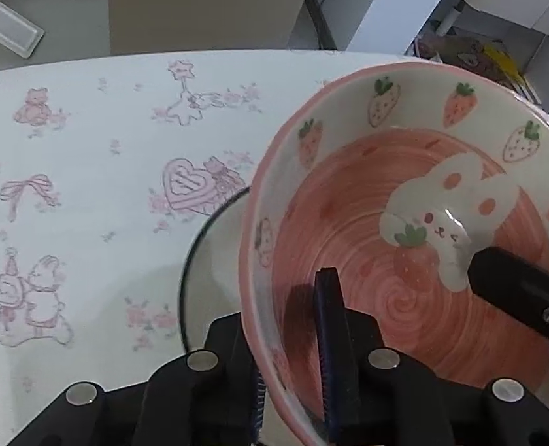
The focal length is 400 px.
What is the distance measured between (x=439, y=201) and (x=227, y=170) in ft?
0.40

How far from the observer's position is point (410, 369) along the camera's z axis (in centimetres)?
7.5

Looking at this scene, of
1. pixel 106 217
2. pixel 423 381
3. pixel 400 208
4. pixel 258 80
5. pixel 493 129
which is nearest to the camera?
pixel 423 381

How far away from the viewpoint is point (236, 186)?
217mm

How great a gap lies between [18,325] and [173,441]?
14.4cm

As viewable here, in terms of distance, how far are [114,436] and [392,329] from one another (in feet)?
0.35

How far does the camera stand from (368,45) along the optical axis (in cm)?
121.7

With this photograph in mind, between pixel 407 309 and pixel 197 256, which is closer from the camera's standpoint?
pixel 407 309

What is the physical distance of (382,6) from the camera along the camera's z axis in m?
1.05

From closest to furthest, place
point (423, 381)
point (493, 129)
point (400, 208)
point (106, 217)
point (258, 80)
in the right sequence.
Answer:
point (423, 381)
point (493, 129)
point (400, 208)
point (106, 217)
point (258, 80)

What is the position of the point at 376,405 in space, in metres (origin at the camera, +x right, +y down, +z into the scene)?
(0.019, 0.036, 0.072)

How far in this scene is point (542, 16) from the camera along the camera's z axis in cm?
110.8

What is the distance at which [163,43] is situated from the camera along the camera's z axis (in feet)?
3.19

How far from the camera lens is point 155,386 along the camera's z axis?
7.0 cm

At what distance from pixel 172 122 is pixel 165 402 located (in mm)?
185

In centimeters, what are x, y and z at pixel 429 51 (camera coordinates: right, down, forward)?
(66.6, -72.3, 151.6)

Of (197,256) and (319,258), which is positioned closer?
(319,258)

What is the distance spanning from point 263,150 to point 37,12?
135.5cm

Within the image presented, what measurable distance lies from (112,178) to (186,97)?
0.07m

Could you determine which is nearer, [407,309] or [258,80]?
[407,309]

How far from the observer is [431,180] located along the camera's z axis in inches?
5.11

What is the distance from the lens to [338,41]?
1.26m

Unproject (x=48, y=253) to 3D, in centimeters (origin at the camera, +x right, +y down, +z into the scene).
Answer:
(-11.1, 1.8, 17.5)
